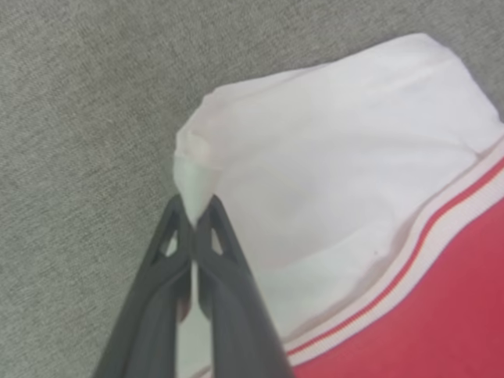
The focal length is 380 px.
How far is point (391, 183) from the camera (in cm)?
14.5
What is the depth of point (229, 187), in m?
0.143
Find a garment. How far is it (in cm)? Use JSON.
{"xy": [453, 315], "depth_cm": 15.5}
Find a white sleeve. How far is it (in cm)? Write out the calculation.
Location: (337, 166)
Edges: (276, 75), (400, 237)
Apparent size = √((400 - 276)² + (237 - 75)²) = 204 px
Actual size ≈ 7.9 cm
Depth = focal length · actual size / apparent size = 380 · 7.9 / 204 = 14.7 cm
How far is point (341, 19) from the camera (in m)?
0.143
